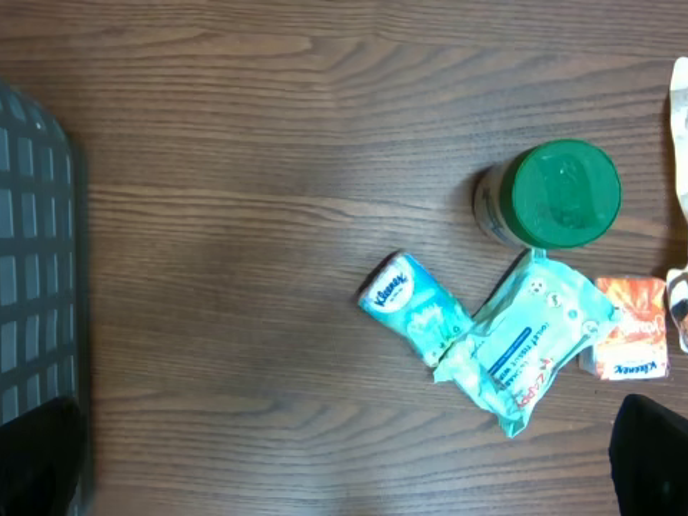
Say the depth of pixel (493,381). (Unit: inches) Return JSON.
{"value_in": 13.3}

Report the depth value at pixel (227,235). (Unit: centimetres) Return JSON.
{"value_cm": 36.3}

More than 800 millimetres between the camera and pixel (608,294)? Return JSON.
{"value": false}

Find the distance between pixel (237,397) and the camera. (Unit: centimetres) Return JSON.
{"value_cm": 37.0}

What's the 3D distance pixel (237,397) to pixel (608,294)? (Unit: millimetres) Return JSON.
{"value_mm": 290}

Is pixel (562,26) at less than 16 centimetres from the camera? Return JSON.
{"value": false}

